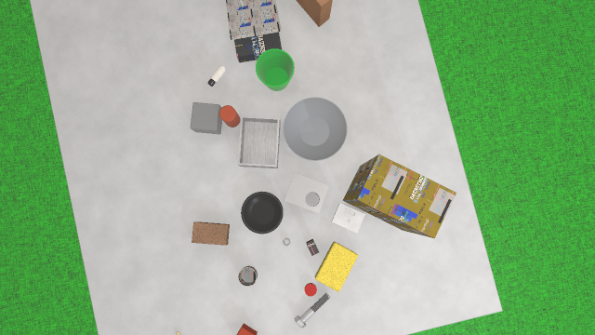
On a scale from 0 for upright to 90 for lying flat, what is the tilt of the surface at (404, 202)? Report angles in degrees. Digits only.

90

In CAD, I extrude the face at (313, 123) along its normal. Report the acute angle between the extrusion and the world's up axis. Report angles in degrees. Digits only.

0

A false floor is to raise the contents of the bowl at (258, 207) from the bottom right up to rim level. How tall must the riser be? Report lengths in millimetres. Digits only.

23

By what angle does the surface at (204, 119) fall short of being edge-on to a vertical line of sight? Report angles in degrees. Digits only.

90

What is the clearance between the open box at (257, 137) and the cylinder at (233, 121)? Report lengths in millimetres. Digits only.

7

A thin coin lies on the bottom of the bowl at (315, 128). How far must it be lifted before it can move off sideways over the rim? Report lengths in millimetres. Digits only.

34

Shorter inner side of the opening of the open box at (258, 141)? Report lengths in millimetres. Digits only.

78

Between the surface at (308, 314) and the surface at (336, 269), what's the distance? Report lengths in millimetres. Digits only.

117

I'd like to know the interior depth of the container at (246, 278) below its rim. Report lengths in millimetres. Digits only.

33

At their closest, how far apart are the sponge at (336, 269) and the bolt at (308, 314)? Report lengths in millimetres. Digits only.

16

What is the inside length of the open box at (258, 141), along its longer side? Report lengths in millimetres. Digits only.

101

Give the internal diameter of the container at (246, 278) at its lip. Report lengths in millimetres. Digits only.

38

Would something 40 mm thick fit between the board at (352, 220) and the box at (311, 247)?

Yes.

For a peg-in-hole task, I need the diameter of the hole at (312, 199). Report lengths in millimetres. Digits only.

32

